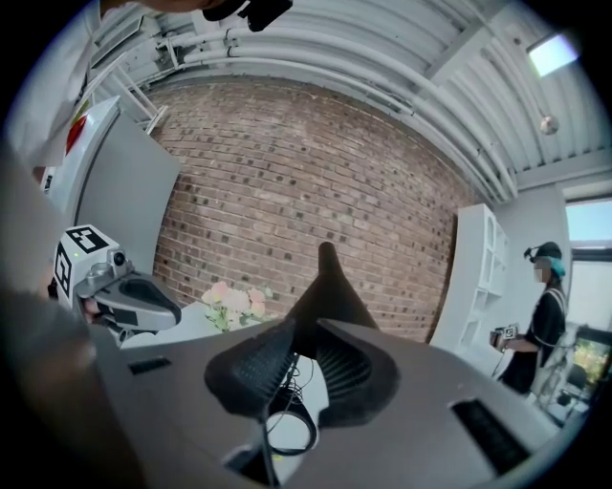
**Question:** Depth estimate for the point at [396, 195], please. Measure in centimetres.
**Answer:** 88.4 cm

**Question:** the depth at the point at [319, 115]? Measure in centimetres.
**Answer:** 81.6 cm

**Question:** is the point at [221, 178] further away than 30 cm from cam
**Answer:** yes

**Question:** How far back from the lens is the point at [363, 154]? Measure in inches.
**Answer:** 33.6 in

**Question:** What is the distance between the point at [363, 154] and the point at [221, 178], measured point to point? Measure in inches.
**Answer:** 36.5 in

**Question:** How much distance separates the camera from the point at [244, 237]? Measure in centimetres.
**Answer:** 74.5 cm

